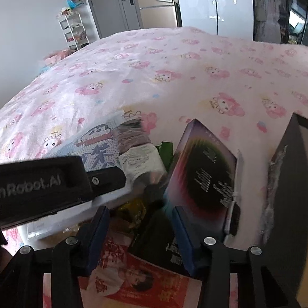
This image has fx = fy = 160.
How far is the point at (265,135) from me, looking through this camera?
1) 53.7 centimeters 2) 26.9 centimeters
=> 2
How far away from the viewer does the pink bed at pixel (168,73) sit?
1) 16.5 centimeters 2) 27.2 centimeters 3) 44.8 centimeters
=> 3
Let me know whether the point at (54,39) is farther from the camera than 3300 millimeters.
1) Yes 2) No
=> 2
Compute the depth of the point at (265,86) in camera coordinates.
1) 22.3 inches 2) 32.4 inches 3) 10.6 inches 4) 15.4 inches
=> 4
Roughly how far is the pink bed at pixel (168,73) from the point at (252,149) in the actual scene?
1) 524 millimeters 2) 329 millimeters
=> 2
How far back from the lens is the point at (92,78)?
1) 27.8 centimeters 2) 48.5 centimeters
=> 2
